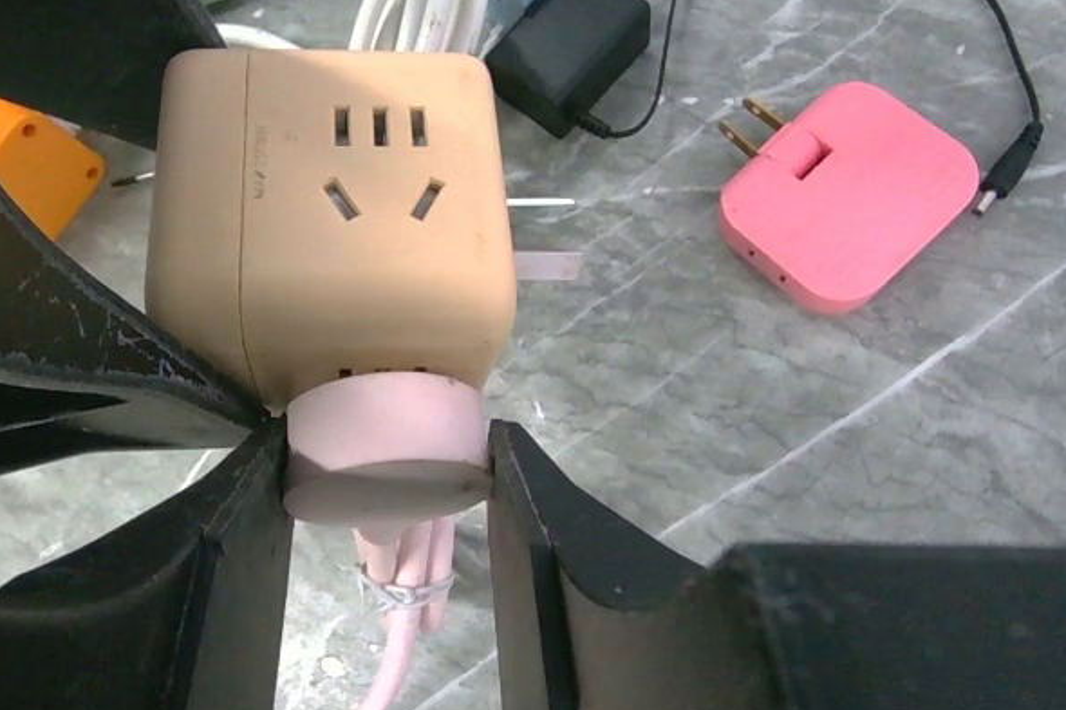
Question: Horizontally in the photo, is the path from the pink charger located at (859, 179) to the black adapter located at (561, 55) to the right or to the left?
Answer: left

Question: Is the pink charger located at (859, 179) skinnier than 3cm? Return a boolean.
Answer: false

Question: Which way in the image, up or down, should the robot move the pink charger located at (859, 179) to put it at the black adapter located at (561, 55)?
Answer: up

